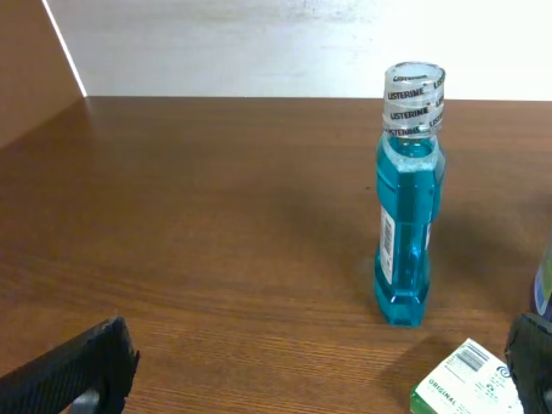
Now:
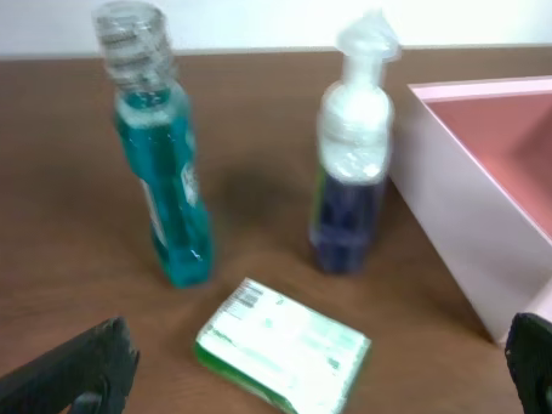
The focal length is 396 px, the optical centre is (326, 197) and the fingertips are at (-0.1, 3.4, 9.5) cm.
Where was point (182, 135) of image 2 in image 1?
[439, 183]
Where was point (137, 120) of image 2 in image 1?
[402, 164]
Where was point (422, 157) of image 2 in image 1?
out of view
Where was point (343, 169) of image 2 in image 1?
out of view
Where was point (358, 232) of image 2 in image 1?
out of view
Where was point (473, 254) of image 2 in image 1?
out of view
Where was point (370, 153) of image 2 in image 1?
out of view
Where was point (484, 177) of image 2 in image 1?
out of view
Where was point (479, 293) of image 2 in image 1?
out of view
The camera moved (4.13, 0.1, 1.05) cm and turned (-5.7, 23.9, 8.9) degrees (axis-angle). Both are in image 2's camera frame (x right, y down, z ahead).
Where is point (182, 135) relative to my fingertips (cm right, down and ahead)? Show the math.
Match in image 1: (439, 183)
Lens distortion: small
Without the rotation = (439, 183) rotated by (5.7, -23.9, -8.9) degrees = (265, 140)
Shift in x = 265 - 182 = 83 px
Pixels from centre = 265 - 326 = -61 px
Depth = (focal length × move right - pixels from centre × move ahead) / shift = (396 × 4.13 - (-61) × 1.05) / 83 = (1635.48 - (-64.05)) / 83 = 1699.53 / 83 = 20.5 cm
Right of the camera = (x - centre x) × depth / focal length = (182 - 326) × 20.5 / 396 = -7.5 cm
Down from the camera = (y - centre y) × depth / focal length = (135 - 197) × 20.5 / 396 = -3.2 cm
Offset = (right, down, depth) - fingertips = (-7.5, -3.2, 20.5) - (-0.1, 3.4, 9.5) = (-7.4, -6.6, 11.0) cm
Between the fingers? no
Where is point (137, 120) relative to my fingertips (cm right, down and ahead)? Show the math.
Match in image 1: (402, 164)
Lens distortion: small
Without the rotation = (402, 164) rotated by (5.7, -23.9, -8.9) degrees = (225, 124)
Shift in x = 225 - 137 = 88 px
Pixels from centre = 225 - 326 = -101 px
Depth = (focal length × move right - pixels from centre × move ahead) / shift = (396 × 4.13 - (-101) × 1.05) / 88 = (1635.48 - (-106.05)) / 88 = 1741.53 / 88 = 19.8 cm
Right of the camera = (x - centre x) × depth / focal length = (137 - 326) × 19.8 / 396 = -9.5 cm
Down from the camera = (y - centre y) × depth / focal length = (120 - 197) × 19.8 / 396 = -3.9 cm
Offset = (right, down, depth) - fingertips = (-9.5, -3.9, 19.8) - (-0.1, 3.4, 9.5) = (-9.4, -7.3, 10.3) cm
Between the fingers? no
